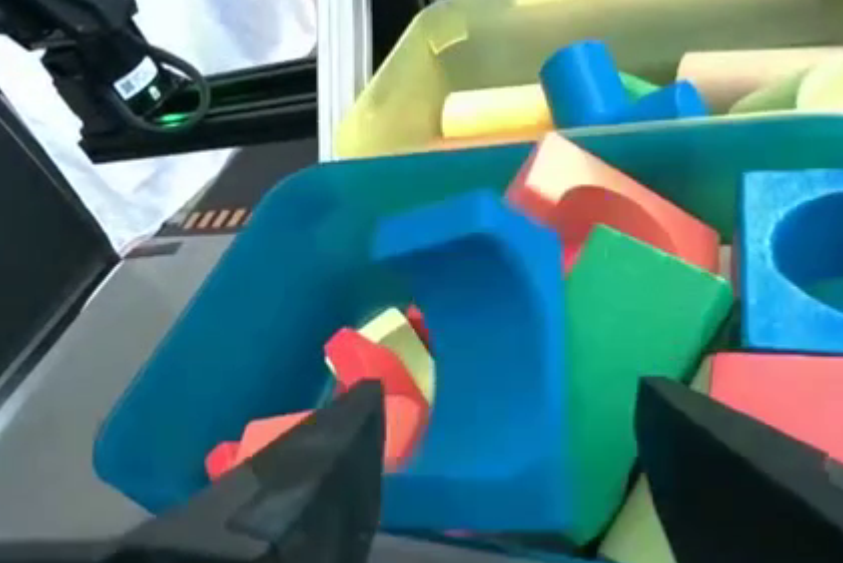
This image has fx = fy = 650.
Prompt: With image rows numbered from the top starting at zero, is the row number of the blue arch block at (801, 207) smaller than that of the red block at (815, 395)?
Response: yes

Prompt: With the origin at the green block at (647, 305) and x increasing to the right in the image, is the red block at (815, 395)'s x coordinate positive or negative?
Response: positive

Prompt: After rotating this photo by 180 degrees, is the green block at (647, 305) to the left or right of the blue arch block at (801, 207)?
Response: right

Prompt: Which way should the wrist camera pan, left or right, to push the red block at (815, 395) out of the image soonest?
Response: left

